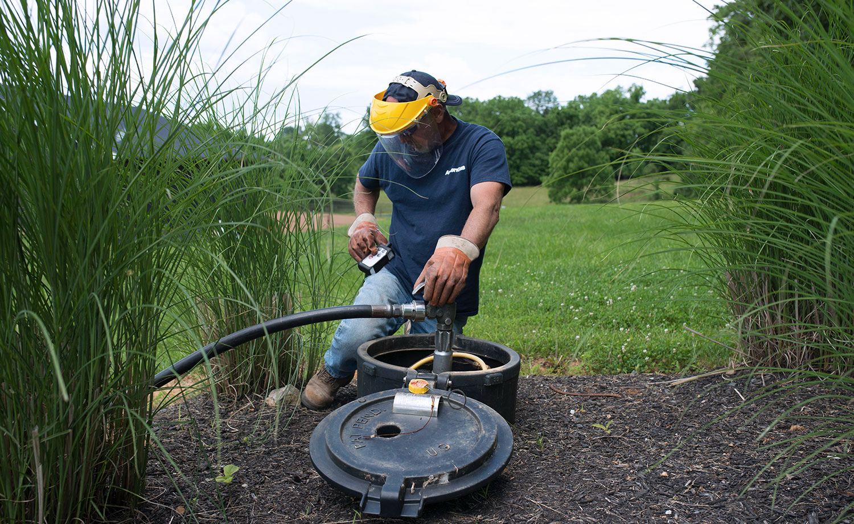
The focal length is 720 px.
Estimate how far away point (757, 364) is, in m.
2.412
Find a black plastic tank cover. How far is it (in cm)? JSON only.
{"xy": [410, 452], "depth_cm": 182.8}
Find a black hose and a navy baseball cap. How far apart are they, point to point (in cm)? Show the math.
Black hose: pixel (261, 332), depth ≈ 200.8 cm
Navy baseball cap: pixel (413, 93), depth ≈ 245.5 cm
Offset across the image ≈ 87.5 cm
Depth offset = 245.5 - 200.8 = 44.7 cm
Total distance = sqrt(offset across the image^2 + depth offset^2) = sqrt(87.5^2 + 44.7^2) = 98.3 cm
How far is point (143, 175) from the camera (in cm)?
161.8
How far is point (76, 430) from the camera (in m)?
1.529
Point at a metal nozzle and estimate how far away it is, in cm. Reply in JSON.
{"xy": [401, 311], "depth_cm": 218.2}
